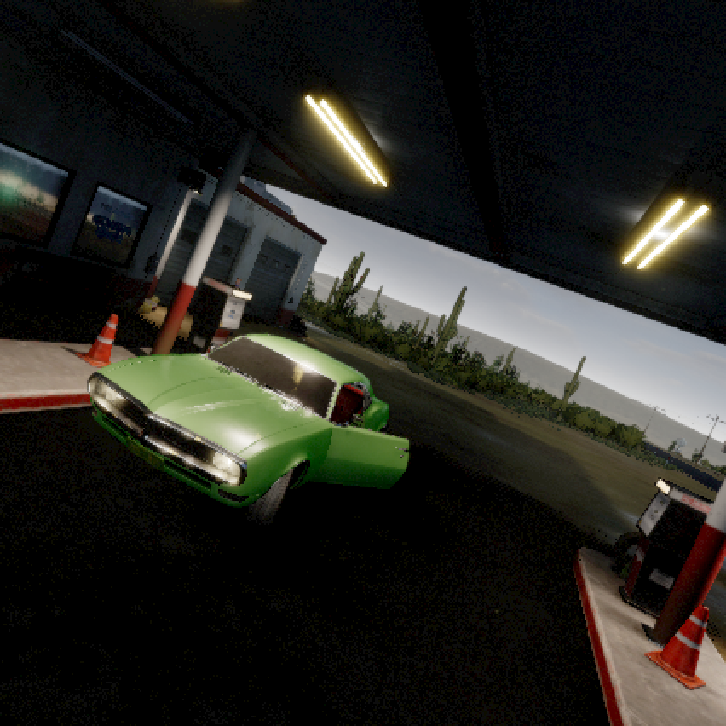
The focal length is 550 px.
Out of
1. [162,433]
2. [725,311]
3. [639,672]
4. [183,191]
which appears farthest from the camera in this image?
[183,191]

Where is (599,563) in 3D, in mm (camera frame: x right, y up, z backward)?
(3315, -2811, -8507)

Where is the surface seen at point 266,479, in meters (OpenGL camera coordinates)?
(-0.85, -0.98, -4.72)

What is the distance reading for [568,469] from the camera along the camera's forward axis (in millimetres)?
18989

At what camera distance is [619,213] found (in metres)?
6.13

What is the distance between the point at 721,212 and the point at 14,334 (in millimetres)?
8491

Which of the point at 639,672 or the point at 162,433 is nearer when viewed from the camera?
the point at 162,433

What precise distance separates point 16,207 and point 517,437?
61.5 feet

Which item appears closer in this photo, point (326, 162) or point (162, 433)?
point (162, 433)

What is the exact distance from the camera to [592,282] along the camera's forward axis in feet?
33.2

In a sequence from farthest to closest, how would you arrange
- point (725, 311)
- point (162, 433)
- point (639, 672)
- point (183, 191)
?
1. point (183, 191)
2. point (725, 311)
3. point (639, 672)
4. point (162, 433)

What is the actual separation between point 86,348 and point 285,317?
15.7 metres

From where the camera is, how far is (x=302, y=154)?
9096 millimetres

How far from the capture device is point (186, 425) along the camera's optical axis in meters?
4.50

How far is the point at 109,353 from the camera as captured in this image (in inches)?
280

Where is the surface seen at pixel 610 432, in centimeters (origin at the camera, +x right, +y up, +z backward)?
(1902, -508, -4549)

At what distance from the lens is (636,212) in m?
5.88

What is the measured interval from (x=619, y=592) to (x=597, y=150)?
221 inches

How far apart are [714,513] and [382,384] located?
14.3 metres

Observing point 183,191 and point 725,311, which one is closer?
point 725,311

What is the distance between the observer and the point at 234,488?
450cm

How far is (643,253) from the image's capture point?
22.4ft

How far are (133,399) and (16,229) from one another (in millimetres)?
6727
